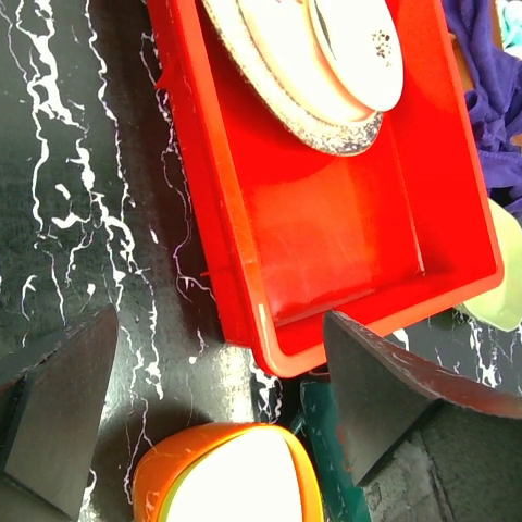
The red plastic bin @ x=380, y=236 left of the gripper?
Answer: nope
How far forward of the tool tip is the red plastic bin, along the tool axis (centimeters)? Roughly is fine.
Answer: 22 cm
